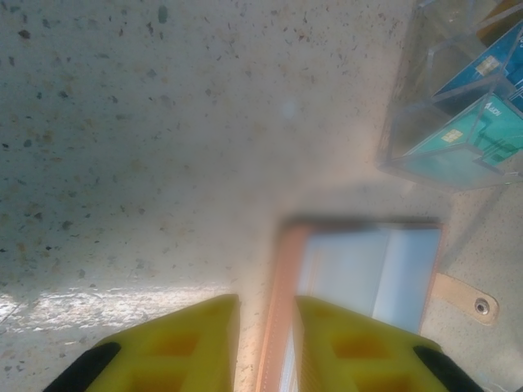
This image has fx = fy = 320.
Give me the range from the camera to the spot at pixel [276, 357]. Maybe 16.7 cm.
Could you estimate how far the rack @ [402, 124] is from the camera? About 18.0 cm.
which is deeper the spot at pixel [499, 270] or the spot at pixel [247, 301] Farther: the spot at pixel [499, 270]
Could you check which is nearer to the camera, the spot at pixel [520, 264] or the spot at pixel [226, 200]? The spot at pixel [226, 200] is in front.
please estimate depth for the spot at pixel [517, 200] About 33.5 cm from the camera.
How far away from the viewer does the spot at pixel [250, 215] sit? It's 14.5 cm away.
